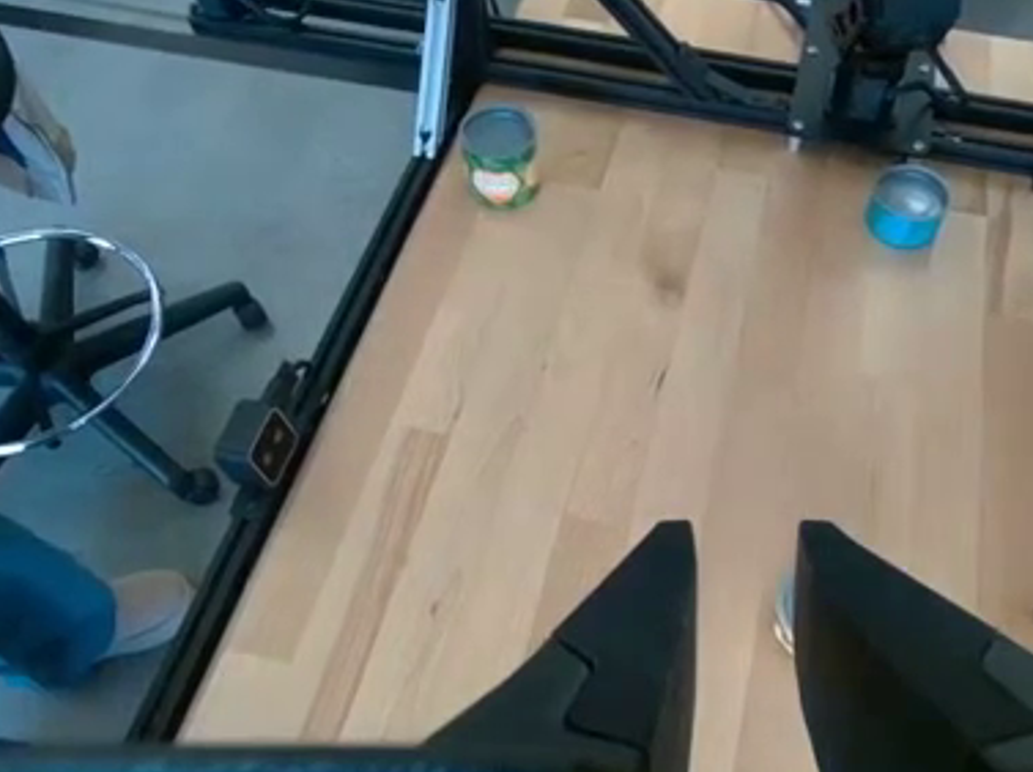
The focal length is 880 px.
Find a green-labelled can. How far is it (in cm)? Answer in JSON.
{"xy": [500, 124], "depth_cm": 72.4}
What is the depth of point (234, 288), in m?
1.562
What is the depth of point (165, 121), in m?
1.933
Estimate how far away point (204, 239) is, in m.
1.750
